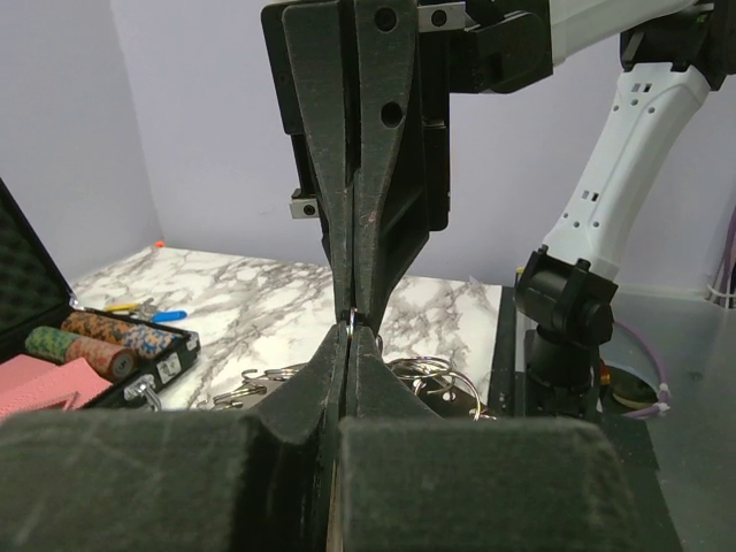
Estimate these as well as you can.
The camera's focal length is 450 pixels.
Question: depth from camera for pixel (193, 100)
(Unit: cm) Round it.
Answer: That's 82 cm.

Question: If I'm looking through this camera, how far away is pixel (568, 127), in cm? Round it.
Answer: Maybe 66 cm.

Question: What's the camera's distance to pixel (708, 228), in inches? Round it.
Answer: It's 26 in away.

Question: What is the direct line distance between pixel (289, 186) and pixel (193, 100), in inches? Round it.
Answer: Close to 9 in.

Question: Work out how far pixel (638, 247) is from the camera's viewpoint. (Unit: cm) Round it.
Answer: Looks like 69 cm.

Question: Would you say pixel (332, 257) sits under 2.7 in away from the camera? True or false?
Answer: False

